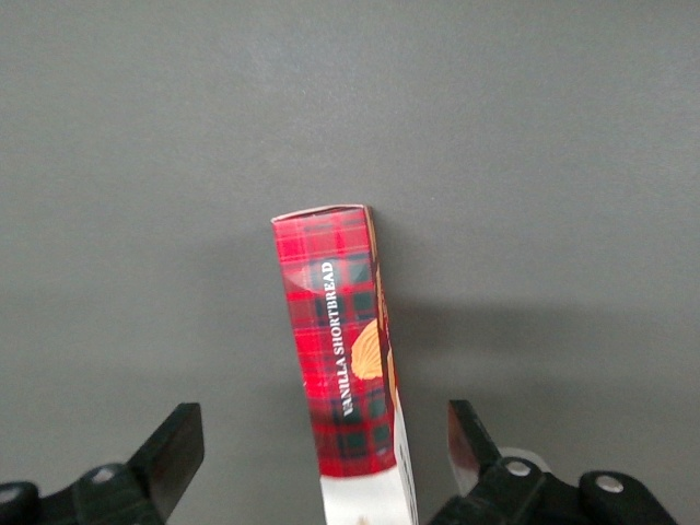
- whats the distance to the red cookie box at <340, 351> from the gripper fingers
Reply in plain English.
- roughly 29 millimetres
